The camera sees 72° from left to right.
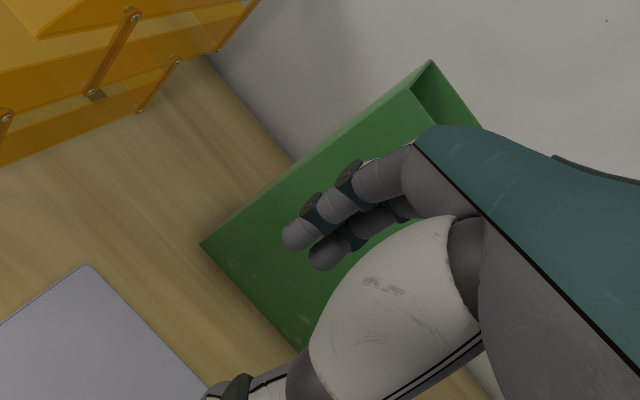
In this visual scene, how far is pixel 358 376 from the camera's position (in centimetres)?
8.9

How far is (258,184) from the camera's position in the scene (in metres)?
0.62

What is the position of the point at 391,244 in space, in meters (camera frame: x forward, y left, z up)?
(0.091, -0.015, -0.009)

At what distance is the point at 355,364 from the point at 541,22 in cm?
51.1

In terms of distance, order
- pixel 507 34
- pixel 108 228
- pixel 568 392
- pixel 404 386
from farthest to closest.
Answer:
pixel 507 34, pixel 108 228, pixel 404 386, pixel 568 392

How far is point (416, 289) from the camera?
0.270 feet

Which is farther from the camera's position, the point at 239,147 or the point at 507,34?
the point at 239,147

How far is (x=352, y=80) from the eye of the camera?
0.60 m

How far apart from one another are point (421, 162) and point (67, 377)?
37.6 centimetres

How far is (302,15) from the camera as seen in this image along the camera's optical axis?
1.908 feet

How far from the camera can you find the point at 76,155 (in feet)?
1.50

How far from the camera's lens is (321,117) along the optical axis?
0.65 meters

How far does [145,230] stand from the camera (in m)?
0.47

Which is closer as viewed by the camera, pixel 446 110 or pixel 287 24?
pixel 446 110

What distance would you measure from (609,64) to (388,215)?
1.414ft

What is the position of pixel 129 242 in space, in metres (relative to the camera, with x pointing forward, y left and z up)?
(0.455, 0.198, -0.044)

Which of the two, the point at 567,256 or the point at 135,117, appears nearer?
the point at 567,256

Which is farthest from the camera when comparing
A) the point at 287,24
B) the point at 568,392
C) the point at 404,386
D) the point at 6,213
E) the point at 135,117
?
the point at 287,24

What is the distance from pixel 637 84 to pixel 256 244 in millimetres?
447

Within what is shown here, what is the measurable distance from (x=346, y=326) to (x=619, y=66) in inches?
20.65

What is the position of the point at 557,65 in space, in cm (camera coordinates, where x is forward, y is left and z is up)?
(49.4, -26.8, 15.2)

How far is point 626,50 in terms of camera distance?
1.516 ft

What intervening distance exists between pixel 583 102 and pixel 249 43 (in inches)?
17.33
